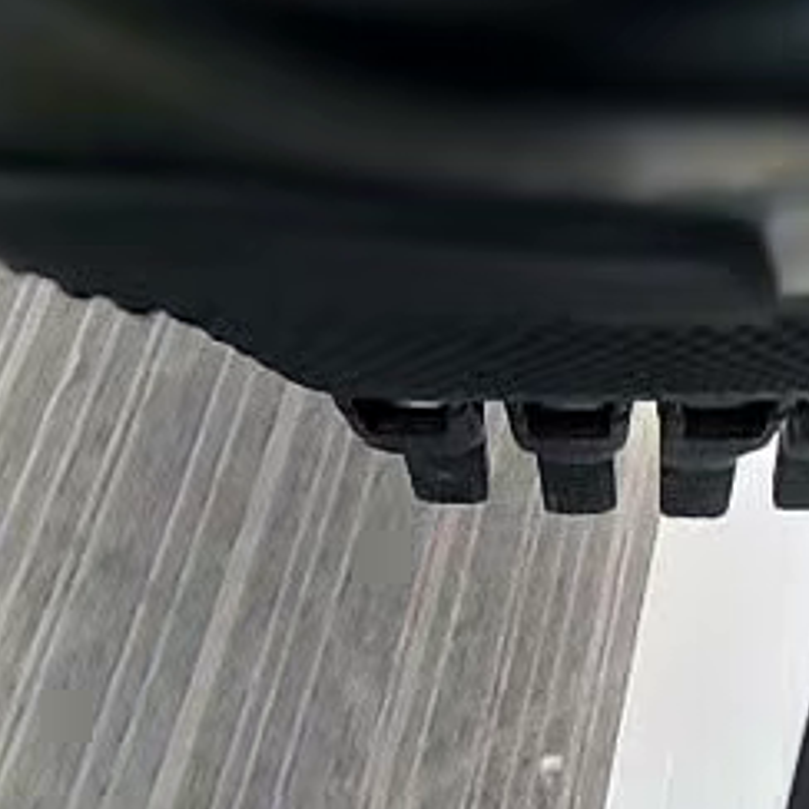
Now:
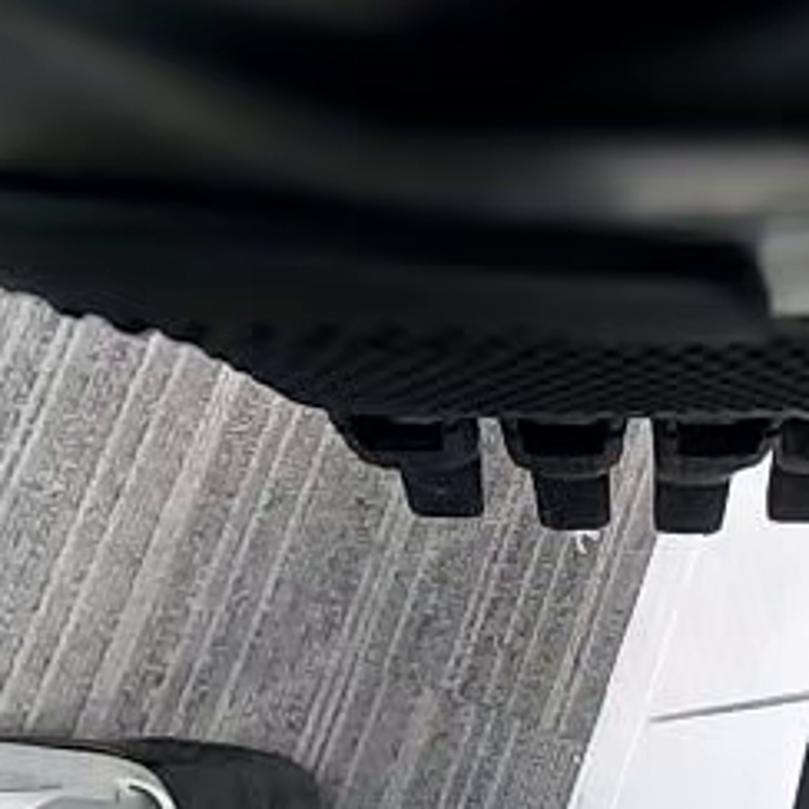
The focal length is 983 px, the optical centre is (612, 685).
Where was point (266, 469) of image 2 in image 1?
[250, 742]
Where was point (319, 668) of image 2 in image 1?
out of view
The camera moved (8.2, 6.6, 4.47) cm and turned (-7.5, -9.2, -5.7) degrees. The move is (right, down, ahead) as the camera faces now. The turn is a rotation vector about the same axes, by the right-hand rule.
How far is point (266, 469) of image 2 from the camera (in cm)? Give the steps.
In image 1: (250, 742)
Lens distortion: small
With the camera's turn undone = (250, 742) rotated by (7.5, 9.2, 5.7) degrees = (422, 586)
Disparity in x = 422 - 266 = 156 px
Pixels from centre = 422 - 612 = -190 px
Depth = (focal length · move right - pixels from centre · move ahead) / disparity = (983 · 8.2 - (-190) · 4.47) / 156 = (8060.6 - (-849.3)) / 156 = 8909.9 / 156 = 57.1 cm
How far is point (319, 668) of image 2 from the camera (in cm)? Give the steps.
In image 1: out of view, so can't triangulate
Estimated depth ≈ 58.0 cm
